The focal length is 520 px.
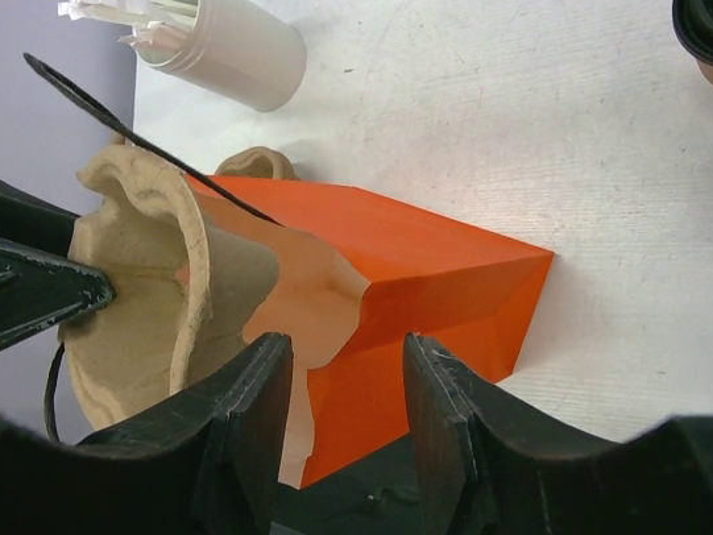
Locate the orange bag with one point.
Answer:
(438, 276)

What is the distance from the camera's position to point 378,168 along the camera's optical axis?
52.6 centimetres

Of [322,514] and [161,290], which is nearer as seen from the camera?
[161,290]

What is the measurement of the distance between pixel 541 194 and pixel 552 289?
0.262ft

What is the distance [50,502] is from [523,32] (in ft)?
1.634

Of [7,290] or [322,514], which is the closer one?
[7,290]

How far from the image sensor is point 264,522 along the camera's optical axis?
118 mm

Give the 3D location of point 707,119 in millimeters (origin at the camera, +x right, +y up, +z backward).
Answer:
(253, 107, -372)

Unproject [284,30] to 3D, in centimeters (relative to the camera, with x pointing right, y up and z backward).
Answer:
(-8.0, 26.2, -56.7)

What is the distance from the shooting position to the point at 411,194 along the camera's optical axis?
0.504 m

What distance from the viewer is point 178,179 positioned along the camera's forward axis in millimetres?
149

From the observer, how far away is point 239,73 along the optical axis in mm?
530

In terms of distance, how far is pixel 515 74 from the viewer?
0.453 metres

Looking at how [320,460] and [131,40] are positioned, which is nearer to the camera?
[320,460]

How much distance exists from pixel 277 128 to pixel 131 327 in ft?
1.439

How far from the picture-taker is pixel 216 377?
106 mm

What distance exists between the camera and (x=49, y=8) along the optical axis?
701mm

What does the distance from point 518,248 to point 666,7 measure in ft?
0.703
